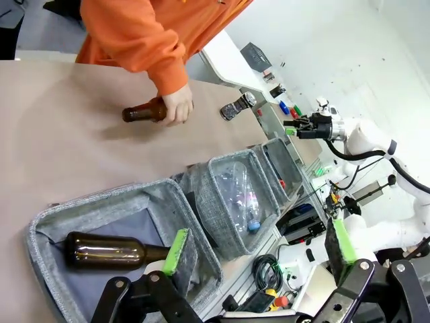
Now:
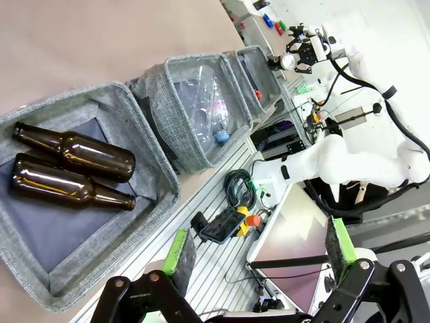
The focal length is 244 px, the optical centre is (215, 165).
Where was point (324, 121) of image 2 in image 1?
[343, 200]
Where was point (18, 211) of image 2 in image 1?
[74, 283]
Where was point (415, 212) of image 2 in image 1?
out of view
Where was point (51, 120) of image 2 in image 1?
[108, 207]
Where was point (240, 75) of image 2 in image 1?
[267, 168]
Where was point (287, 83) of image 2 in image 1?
[305, 167]
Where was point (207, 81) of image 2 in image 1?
[239, 175]
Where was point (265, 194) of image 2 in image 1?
[291, 277]
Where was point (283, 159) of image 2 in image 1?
[307, 243]
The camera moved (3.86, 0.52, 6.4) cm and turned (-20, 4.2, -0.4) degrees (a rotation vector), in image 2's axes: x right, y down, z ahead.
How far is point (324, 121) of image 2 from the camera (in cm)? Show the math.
Match in image 1: (343, 200)
Lens distortion: too large to triangulate
Depth ≈ 238.9 cm
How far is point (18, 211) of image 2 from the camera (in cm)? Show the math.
Match in image 1: (74, 283)
Lens distortion: too large to triangulate
Depth ≈ 24.5 cm
